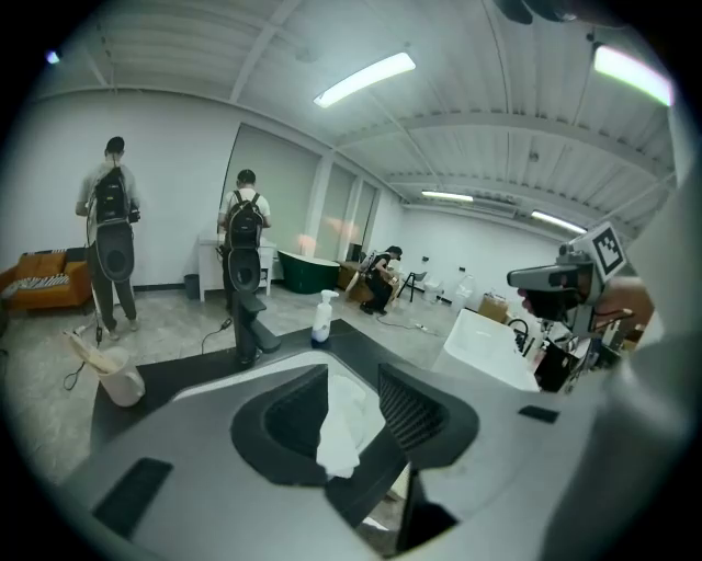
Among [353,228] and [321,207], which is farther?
[353,228]

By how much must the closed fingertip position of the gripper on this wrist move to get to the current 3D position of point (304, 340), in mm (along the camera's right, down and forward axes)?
(-171, 141, 403)

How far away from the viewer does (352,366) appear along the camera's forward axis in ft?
1.467

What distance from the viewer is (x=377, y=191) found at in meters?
4.083

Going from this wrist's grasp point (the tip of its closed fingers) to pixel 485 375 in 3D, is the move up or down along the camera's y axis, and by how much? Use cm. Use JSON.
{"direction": "down", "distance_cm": 52.4}

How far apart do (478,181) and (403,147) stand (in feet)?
5.194

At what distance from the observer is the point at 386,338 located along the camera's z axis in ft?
6.632

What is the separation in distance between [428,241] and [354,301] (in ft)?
10.358

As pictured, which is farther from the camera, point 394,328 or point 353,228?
point 353,228

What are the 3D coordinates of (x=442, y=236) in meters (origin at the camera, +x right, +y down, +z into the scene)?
(2.533, -1.298, 4.313)

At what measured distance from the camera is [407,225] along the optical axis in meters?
4.977

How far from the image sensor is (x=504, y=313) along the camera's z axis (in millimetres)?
2923

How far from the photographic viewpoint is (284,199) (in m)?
2.641

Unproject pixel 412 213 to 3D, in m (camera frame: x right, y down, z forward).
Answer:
(1.852, -2.153, 4.815)

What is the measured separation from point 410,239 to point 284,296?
13.444 ft

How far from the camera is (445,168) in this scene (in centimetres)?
257.5

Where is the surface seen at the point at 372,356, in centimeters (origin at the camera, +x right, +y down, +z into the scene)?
(6.0, 24.7, 50.9)

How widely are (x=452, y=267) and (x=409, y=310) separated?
2.159m

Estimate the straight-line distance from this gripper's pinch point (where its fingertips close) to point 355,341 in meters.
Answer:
0.492

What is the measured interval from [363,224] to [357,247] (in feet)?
2.134

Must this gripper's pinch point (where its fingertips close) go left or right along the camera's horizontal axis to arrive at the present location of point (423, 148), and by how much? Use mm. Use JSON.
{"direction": "right", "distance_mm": 1159}

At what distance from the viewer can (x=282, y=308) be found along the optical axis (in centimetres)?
213.1

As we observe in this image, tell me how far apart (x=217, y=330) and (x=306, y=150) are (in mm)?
3199

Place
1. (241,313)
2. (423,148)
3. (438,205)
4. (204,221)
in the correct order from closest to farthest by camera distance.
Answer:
(241,313), (204,221), (423,148), (438,205)

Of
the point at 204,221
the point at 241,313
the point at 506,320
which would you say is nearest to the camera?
the point at 241,313

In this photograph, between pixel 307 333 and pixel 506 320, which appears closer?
pixel 307 333

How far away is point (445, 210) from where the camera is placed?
3862 mm
